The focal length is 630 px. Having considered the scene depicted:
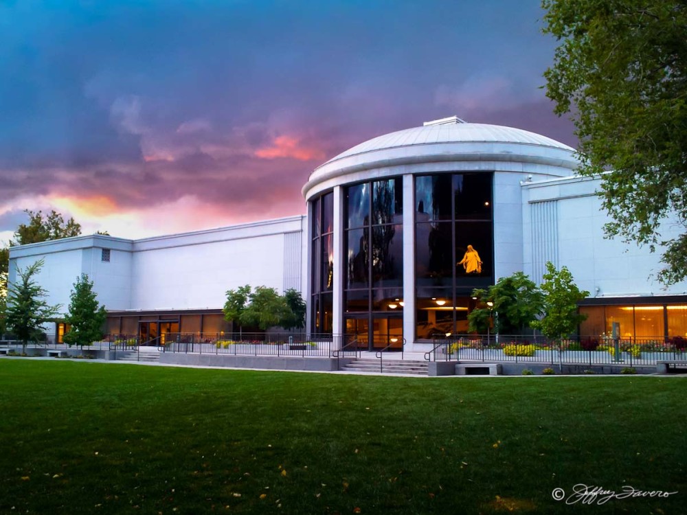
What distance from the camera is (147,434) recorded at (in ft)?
38.5

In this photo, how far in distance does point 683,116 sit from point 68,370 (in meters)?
25.6

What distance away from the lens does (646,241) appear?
14.6 meters

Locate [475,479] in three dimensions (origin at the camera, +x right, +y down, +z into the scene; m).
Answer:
(1.82, 3.06, 8.73)

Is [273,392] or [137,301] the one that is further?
[137,301]

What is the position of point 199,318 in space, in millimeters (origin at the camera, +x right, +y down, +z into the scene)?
(-12497, 5339, 55094)

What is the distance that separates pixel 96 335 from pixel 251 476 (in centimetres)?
3991

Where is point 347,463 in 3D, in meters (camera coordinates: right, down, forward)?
(0.06, 3.16, 9.73)

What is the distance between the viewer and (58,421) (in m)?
13.0

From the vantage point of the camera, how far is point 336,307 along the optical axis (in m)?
41.2

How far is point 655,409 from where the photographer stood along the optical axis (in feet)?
45.4

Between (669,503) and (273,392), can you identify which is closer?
(669,503)

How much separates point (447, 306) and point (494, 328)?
4336 mm

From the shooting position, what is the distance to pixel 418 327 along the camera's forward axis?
37656mm

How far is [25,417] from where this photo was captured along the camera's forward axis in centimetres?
1339

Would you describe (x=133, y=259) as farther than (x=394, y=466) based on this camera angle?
Yes

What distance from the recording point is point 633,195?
13.9 m

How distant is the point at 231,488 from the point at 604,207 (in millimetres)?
10914

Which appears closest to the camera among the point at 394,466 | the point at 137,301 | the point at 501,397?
the point at 394,466

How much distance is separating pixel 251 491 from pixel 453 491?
8.62ft

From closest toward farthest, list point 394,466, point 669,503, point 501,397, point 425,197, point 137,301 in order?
point 669,503 < point 394,466 < point 501,397 < point 425,197 < point 137,301

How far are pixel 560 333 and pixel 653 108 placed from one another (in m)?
17.0

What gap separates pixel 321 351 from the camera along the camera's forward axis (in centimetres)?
3622
